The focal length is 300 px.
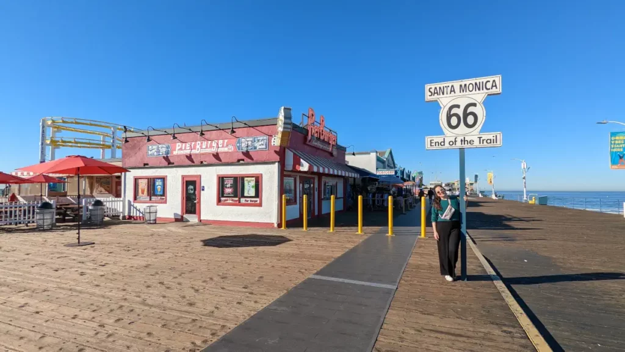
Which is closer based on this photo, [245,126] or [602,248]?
[602,248]

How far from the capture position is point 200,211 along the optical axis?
13.4 metres

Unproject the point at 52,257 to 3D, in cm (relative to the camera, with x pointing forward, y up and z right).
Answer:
(701, -193, -616)

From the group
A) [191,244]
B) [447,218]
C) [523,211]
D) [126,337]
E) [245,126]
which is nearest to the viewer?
[126,337]

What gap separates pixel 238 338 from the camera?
3.19m

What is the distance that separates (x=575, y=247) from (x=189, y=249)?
1078cm

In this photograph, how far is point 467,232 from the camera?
36.7ft

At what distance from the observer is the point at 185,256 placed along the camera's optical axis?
7.05 metres

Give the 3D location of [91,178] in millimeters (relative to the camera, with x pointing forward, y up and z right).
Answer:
(18250, -169, -13625)

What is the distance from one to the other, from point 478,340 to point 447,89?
4.18 meters

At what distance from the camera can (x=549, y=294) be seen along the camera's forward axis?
463cm

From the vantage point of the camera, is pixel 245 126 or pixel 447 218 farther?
pixel 245 126

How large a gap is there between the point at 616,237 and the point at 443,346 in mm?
11535

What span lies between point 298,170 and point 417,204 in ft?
70.8

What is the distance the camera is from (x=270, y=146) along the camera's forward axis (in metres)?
12.1

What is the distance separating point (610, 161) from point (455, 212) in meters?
23.7

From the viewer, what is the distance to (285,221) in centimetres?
1205

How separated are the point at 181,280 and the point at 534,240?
10399 mm

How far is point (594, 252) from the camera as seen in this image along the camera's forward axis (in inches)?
304

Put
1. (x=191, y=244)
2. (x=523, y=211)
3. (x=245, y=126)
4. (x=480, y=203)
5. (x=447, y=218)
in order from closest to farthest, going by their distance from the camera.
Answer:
(x=447, y=218) < (x=191, y=244) < (x=245, y=126) < (x=523, y=211) < (x=480, y=203)

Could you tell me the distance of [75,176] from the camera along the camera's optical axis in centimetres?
1912

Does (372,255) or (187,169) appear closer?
(372,255)

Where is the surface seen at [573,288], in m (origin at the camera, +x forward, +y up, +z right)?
(4.92, -1.86, 4.33)
